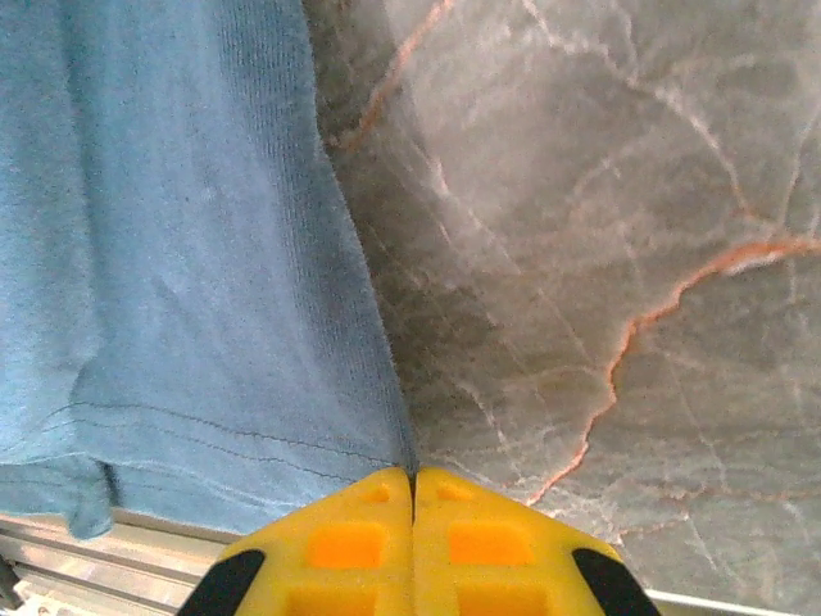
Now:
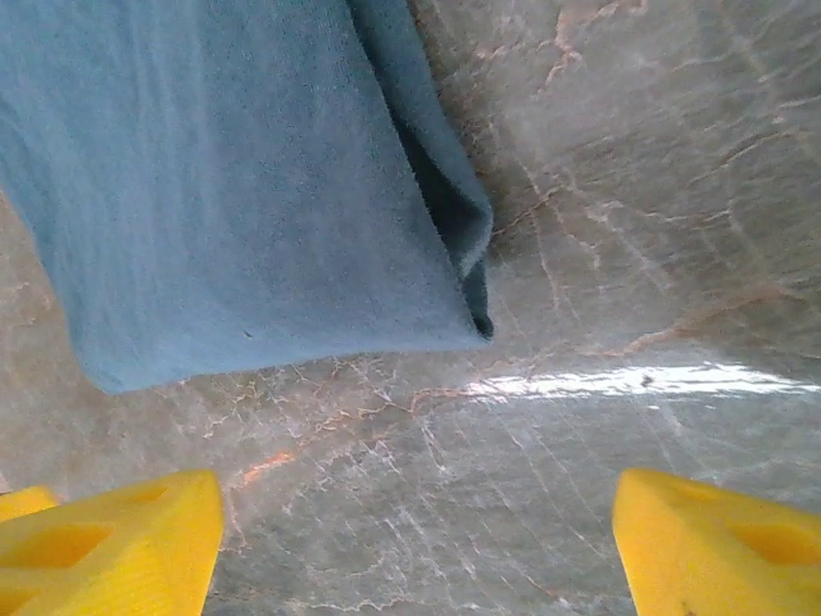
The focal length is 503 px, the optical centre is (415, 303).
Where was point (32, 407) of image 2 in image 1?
out of view
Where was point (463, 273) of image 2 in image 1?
moved
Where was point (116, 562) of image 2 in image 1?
on the gripper
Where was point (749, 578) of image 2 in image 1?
on the gripper
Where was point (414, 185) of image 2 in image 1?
moved
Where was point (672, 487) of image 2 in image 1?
on the gripper
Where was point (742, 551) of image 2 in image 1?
on the gripper
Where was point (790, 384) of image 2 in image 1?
out of view
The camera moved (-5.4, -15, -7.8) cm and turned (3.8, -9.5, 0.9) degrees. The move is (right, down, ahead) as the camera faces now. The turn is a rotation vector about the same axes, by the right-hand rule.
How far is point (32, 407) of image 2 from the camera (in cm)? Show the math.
Same point in image 1: out of view, so can't triangulate
Estimated depth ≈ 40.5 cm
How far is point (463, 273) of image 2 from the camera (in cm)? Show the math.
Same point in image 1: it moved, so can't triangulate
Estimated depth ≈ 12.0 cm
